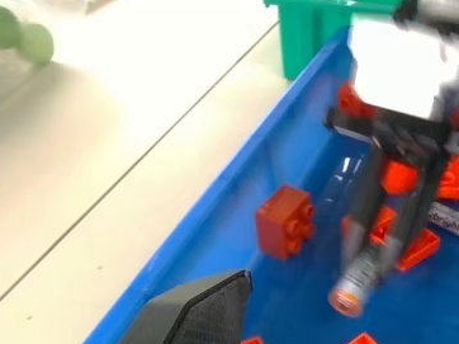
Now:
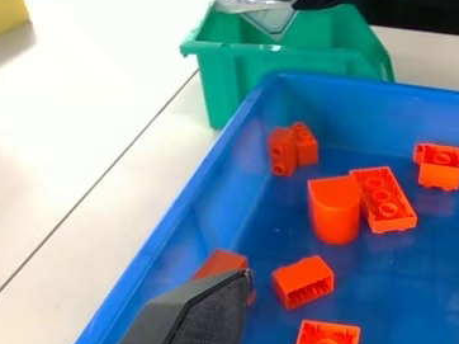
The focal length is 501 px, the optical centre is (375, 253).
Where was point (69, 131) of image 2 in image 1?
[156, 71]
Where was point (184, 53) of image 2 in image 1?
[266, 4]
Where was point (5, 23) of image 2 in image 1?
out of view
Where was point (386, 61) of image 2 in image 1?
hidden
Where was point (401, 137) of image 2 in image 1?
out of view
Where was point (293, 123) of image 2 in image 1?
hidden
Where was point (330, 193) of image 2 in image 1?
hidden
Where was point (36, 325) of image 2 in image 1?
[123, 237]
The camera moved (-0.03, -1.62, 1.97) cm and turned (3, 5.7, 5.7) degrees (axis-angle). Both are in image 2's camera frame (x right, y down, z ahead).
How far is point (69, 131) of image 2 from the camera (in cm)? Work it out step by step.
Match in image 1: (156, 71)
Lens distortion: too large to triangulate
Estimated depth: about 40.9 cm
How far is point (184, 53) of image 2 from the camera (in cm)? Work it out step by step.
Match in image 1: (266, 4)
Lens distortion: too large to triangulate
Estimated depth: about 36.9 cm
